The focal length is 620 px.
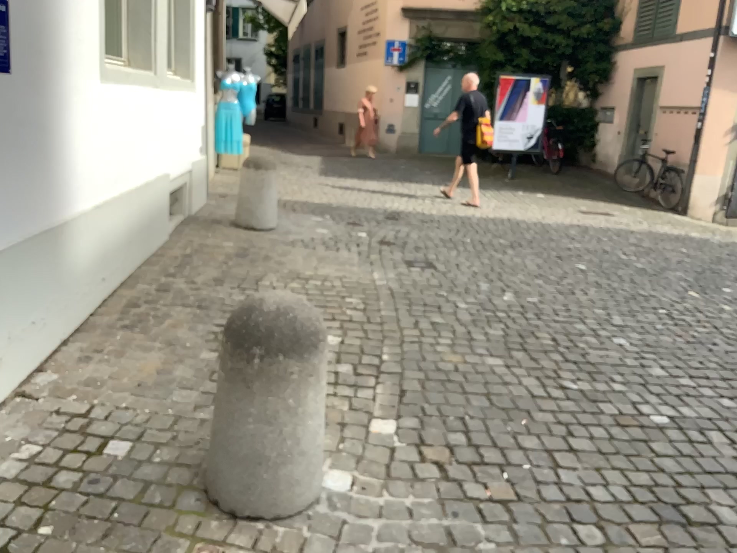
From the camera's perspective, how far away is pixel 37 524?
1.83m

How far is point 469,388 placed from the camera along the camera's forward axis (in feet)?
9.86

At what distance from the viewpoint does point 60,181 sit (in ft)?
9.37

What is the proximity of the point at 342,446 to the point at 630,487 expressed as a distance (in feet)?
3.64

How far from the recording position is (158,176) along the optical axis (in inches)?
182

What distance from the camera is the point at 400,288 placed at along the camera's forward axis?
4457 mm

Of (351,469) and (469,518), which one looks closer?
(469,518)

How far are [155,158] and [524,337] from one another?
9.41 feet

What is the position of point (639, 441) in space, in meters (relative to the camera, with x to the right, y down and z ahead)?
(1.21, 0.72, 2.70)

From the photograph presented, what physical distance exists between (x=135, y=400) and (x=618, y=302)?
12.0 ft

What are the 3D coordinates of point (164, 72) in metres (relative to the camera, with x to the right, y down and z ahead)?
(-1.50, -1.54, 4.66)

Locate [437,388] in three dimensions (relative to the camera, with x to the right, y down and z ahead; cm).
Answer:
(36, 54, 298)

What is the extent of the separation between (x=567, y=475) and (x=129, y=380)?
6.14 ft

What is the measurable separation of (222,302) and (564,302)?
247 centimetres

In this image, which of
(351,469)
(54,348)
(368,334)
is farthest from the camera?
(368,334)

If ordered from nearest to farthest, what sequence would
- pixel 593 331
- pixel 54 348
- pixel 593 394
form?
1. pixel 54 348
2. pixel 593 394
3. pixel 593 331

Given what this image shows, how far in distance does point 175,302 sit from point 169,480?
1.77m

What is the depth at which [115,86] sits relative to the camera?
3.59 metres

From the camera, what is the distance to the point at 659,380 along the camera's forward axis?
339cm

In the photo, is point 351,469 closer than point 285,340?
No

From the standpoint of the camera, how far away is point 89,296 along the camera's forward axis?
3.26 metres

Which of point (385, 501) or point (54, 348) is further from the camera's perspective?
point (54, 348)

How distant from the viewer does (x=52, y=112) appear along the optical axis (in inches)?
108
